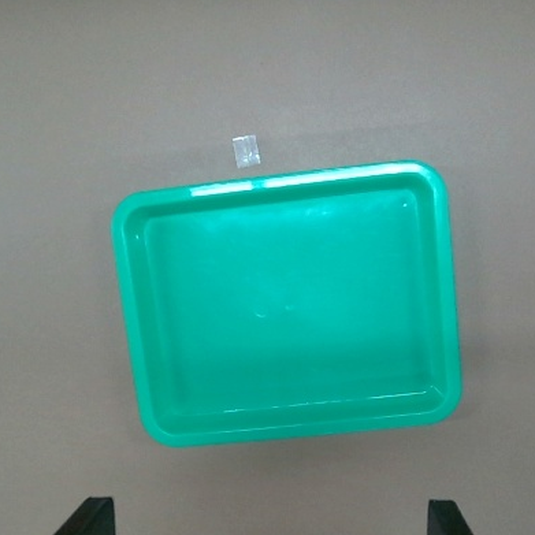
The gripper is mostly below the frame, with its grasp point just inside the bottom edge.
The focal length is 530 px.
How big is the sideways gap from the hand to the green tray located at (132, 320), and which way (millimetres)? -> 170 millimetres to the left.
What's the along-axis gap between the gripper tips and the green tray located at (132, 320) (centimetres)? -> Approx. 38.4 centimetres.
